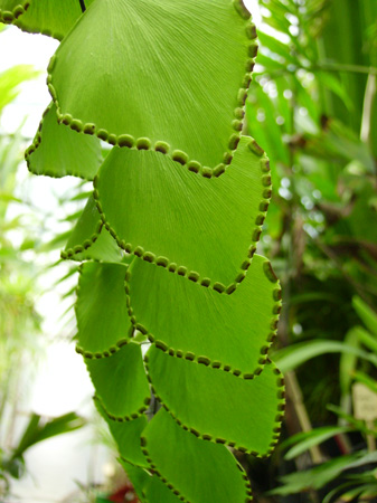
| the green leaflet near (186, 212) grasp width | 55 mm. |
| the green leaflet near (186, 212) observed depth | 257 mm. |
